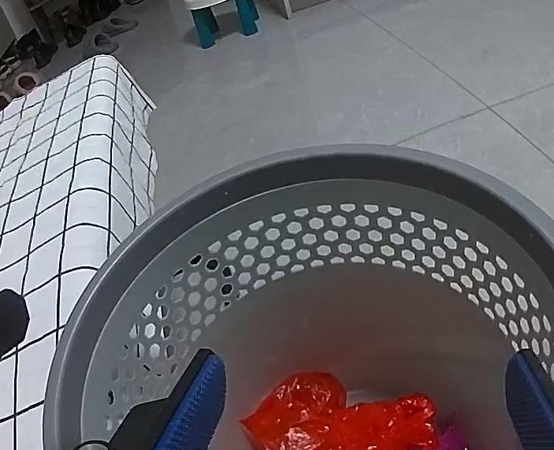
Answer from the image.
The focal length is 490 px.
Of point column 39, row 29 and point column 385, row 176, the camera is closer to point column 385, row 176.
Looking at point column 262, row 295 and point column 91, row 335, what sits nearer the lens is point column 91, row 335.
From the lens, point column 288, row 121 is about 1181 mm away.
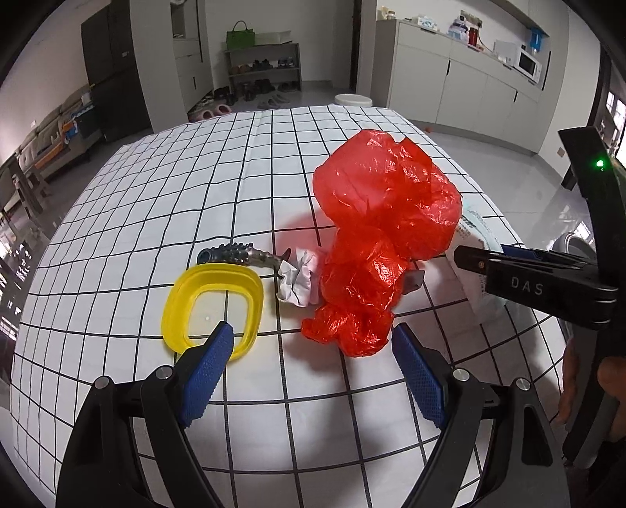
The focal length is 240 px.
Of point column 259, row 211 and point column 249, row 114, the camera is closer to point column 259, row 211.
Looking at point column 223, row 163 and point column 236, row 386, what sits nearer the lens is point column 236, row 386.
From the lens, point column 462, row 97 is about 1210 mm away.
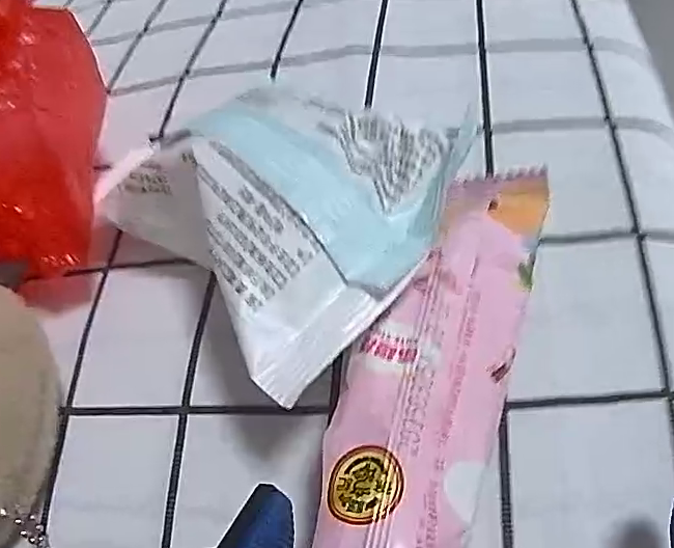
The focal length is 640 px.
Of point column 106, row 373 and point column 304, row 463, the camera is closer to point column 304, row 463.
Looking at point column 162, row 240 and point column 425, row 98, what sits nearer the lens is point column 162, row 240.
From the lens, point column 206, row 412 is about 151 mm away.
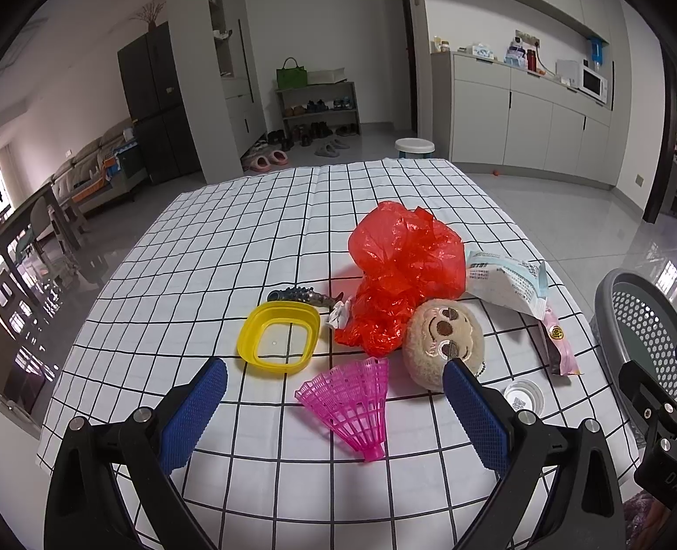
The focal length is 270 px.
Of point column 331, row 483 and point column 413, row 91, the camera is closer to point column 331, row 483.
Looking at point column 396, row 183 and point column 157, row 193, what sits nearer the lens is point column 396, row 183.
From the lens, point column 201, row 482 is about 138 mm away.
